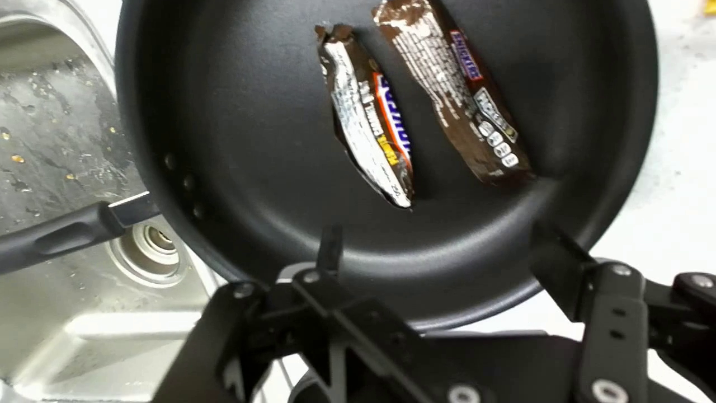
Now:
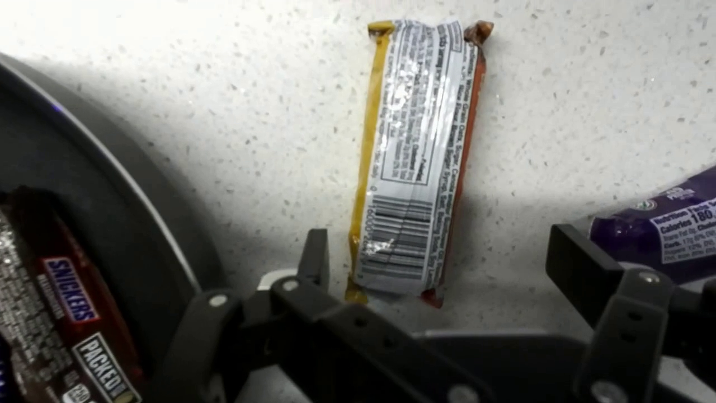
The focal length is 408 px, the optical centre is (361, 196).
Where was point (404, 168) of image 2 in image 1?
out of view
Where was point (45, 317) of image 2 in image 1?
[460, 74]
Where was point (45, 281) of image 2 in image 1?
[455, 48]
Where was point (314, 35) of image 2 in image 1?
out of view
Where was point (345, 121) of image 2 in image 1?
out of view
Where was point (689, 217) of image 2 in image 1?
out of view
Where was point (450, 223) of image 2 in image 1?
out of view
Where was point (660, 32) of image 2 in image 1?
out of view
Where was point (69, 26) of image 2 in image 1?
out of view
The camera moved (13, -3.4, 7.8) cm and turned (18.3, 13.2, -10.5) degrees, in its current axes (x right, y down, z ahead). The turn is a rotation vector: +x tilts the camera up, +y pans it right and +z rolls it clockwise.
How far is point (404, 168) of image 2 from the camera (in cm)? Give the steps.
Same point in image 1: out of view, so can't triangulate
Depth by eye ≈ 15.4 cm
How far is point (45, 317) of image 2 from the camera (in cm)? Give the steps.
Same point in image 1: (460, 74)
Lens distortion: small
Without the rotation = (460, 74) rotated by (-18.3, -13.2, 10.5) degrees = (370, 219)
Disparity in x = 370 - 45 = 325 px
Pixels from centre = 370 - 361 = 9 px
Depth = (focal length · move right - pixels from centre · move ahead) / disparity = (408 · 13 - 9 · 7.8) / 325 = (5304 - 70.2) / 325 = 5233.8 / 325 = 16.1 cm
